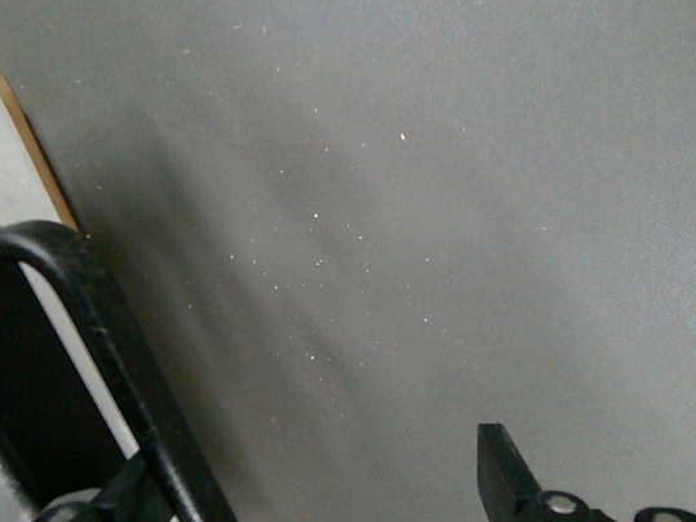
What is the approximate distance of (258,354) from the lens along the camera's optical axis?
0.291 m

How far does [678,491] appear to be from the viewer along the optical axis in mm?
267

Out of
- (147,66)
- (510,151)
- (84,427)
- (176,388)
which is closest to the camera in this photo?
(84,427)

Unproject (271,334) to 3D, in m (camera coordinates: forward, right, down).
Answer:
(0.285, -0.043, 0.041)

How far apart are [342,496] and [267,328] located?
11.9cm

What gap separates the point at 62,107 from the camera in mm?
270

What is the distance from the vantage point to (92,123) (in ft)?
0.884

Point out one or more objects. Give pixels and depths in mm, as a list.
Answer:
- black bar handle (103, 341): 124 mm

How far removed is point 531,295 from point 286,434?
6.54 inches

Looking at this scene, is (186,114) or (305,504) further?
(305,504)

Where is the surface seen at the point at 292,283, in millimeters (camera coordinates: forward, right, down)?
(274, -30, 12)

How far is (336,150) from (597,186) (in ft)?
0.411

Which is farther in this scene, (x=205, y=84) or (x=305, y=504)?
(x=305, y=504)

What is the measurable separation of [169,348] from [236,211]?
0.320 ft

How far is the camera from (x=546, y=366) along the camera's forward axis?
0.851 ft

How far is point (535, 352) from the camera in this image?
0.259 metres

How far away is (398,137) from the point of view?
24.1cm

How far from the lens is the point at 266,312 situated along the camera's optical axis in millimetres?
282
